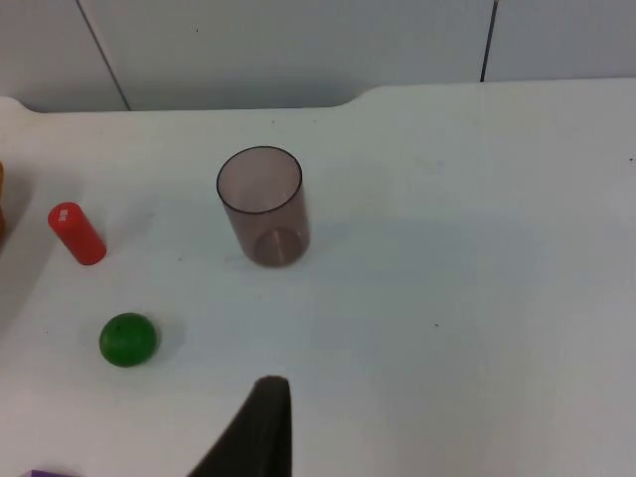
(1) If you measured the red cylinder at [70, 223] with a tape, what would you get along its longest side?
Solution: Roughly 2.6 inches.
